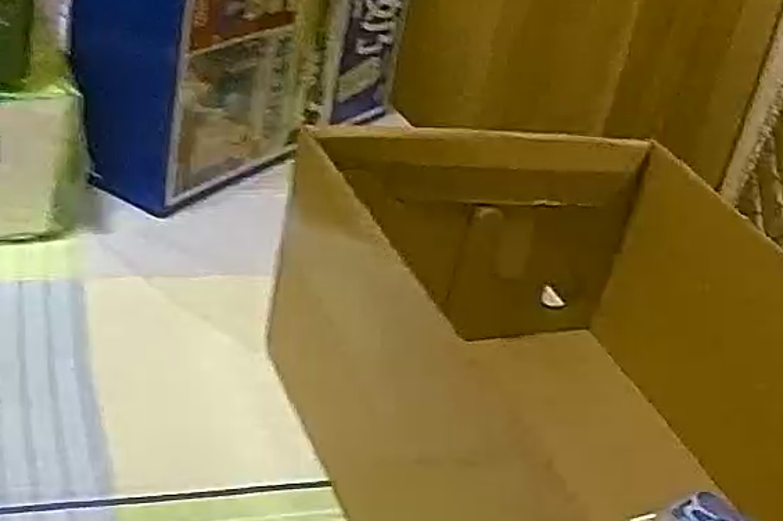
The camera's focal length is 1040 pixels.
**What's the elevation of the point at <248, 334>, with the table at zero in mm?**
0mm

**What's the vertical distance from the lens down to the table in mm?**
317mm

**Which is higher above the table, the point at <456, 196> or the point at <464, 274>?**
the point at <456, 196>

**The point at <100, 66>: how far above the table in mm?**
85mm

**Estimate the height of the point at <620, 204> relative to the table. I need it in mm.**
94mm

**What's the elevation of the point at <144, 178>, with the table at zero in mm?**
23mm

